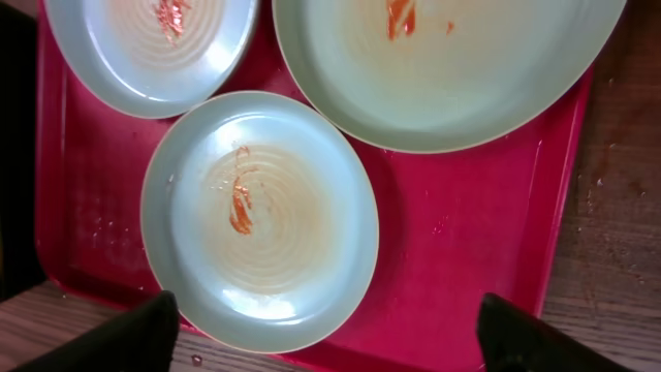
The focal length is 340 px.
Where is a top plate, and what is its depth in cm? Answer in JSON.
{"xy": [428, 73], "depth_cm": 20.4}
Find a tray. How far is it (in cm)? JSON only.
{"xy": [471, 202], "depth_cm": 21.1}
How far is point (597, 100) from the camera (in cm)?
19.0
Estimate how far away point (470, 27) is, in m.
0.193
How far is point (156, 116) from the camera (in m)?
0.254
